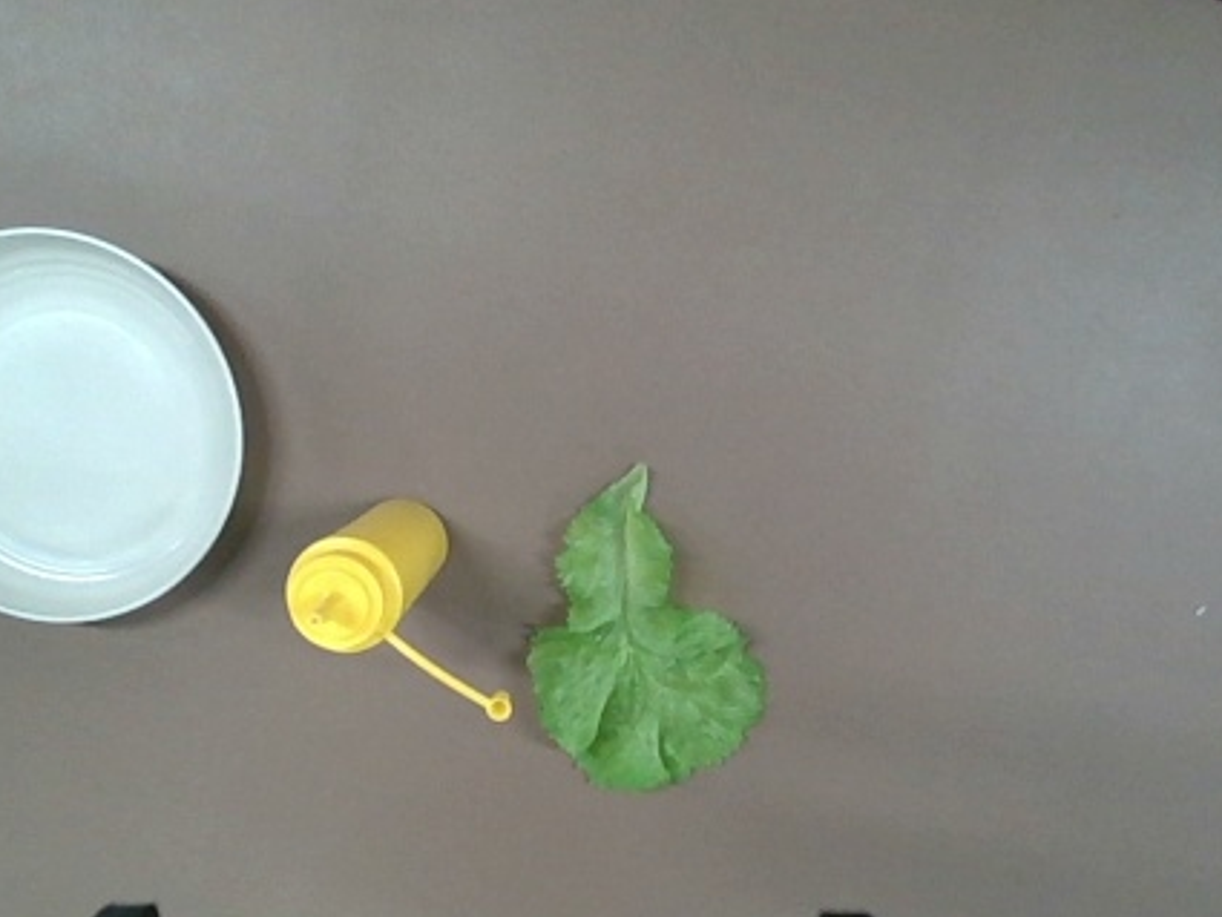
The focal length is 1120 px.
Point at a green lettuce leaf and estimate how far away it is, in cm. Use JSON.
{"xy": [645, 679], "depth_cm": 57.8}
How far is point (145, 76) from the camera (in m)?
0.550
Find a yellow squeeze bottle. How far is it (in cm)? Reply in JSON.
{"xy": [352, 584], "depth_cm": 43.3}
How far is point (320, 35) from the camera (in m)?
0.544
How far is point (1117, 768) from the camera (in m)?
0.593
